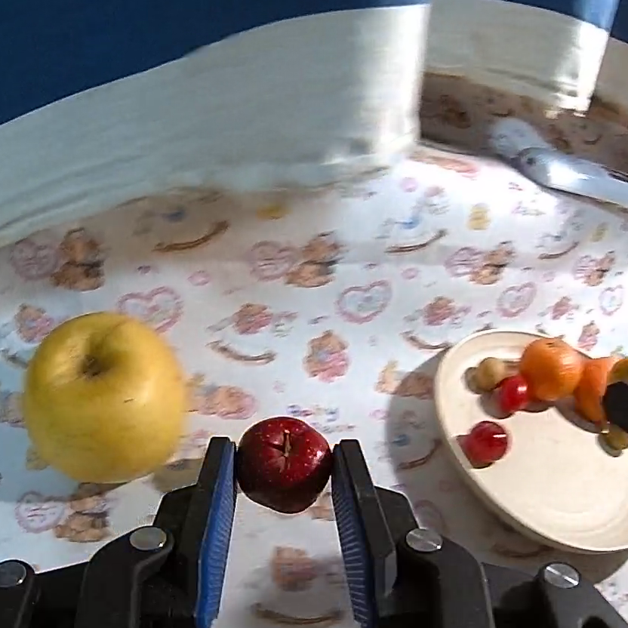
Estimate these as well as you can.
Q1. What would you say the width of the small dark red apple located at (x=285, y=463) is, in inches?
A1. Best guess: 1.0 inches.

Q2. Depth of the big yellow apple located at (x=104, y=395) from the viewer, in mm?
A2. 187 millimeters.

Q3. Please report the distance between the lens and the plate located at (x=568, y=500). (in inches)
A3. The plate located at (x=568, y=500) sits about 9.2 inches away.

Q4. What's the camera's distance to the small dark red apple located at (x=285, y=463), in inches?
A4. Close to 4.5 inches.

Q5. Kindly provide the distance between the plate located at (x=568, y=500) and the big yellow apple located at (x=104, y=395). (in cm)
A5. My estimate is 27.1 centimeters.

